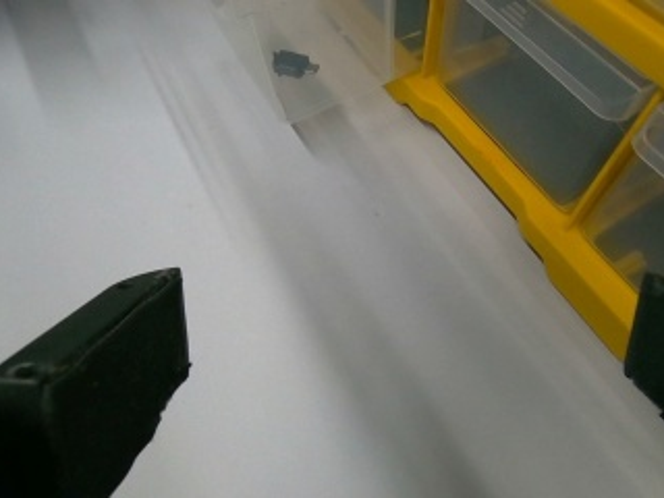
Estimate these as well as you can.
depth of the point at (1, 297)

The point at (1, 297) sits about 24.2 cm away.

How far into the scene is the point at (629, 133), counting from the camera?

It's roughly 15.3 cm from the lens.

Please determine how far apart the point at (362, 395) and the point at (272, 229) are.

My estimate is 10.1 cm.

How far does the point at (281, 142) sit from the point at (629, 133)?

About 18.7 cm, straight-line.

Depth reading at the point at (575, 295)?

Somewhere near 20.6 cm.

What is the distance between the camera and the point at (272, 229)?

Looks like 24.9 cm.

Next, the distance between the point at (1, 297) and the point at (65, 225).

Close to 4.8 cm.

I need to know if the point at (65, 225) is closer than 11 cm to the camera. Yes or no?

no

